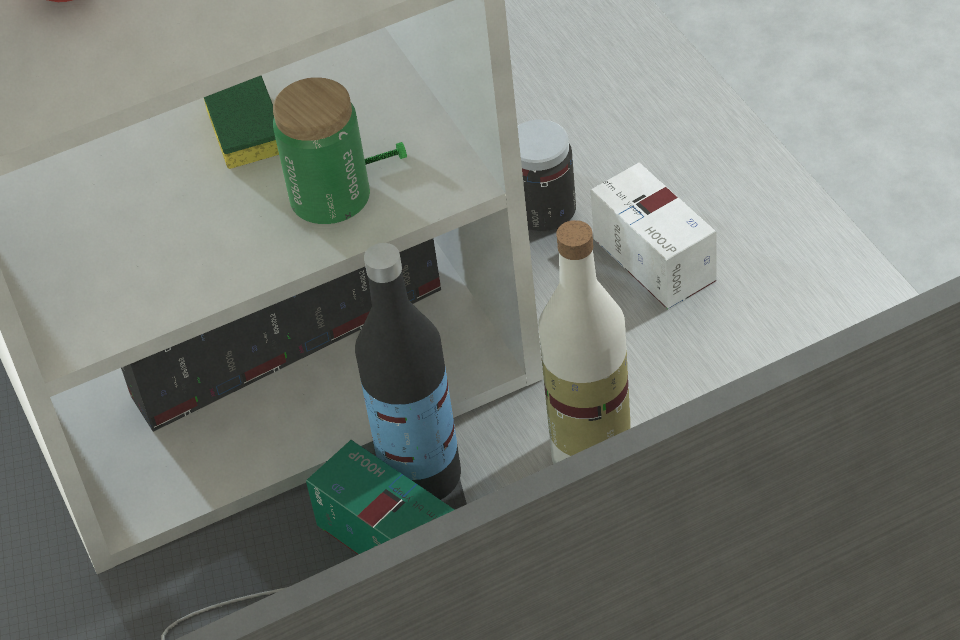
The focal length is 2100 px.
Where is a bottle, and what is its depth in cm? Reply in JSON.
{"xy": [405, 381], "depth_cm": 181.9}
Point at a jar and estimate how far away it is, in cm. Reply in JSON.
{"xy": [547, 174], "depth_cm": 210.8}
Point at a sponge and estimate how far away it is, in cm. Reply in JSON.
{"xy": [243, 122], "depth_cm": 189.1}
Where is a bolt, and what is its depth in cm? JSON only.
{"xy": [397, 151], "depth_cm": 187.3}
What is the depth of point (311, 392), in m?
2.033
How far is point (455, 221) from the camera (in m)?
1.834
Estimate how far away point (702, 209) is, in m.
2.175
